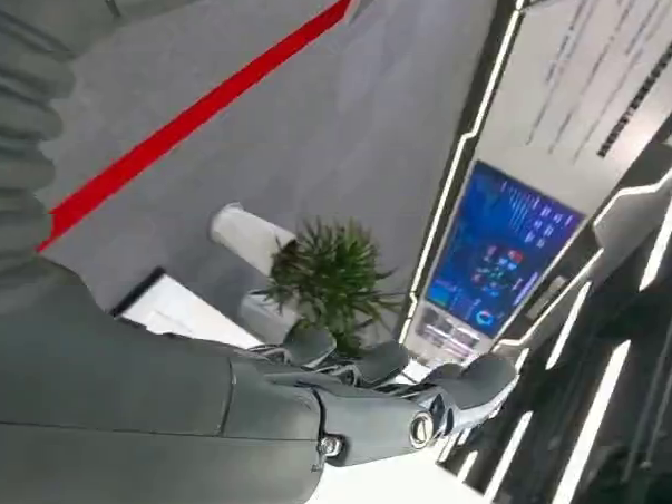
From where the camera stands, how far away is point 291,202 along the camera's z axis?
11.382 ft

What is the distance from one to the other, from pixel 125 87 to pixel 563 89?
4.863 meters

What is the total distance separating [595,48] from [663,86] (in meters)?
0.768

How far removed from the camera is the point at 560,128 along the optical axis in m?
5.491

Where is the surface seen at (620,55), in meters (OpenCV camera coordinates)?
(2.848, -1.977, 4.596)

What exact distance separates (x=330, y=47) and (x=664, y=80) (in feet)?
12.137

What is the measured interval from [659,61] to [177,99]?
182.86 inches

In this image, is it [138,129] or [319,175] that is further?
[319,175]

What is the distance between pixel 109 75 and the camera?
1740mm

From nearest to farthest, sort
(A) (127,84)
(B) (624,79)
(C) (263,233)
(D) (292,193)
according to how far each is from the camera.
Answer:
(A) (127,84), (C) (263,233), (D) (292,193), (B) (624,79)

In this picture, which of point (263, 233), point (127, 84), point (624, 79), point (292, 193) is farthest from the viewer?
point (624, 79)

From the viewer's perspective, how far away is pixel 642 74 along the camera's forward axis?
4.596 metres

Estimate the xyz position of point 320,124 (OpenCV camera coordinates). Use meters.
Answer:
(-0.098, -0.855, 3.248)

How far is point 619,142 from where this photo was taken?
5.186m

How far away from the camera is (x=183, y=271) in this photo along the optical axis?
2.762 metres

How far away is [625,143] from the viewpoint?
5156mm

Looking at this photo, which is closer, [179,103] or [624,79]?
[179,103]

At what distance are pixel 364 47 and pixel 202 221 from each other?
1.609 m

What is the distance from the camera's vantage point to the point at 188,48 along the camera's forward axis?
197.7 centimetres

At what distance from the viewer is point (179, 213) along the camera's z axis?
8.109 ft

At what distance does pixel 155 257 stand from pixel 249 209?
708 mm

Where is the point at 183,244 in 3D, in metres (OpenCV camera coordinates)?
(-0.807, -0.039, 2.638)
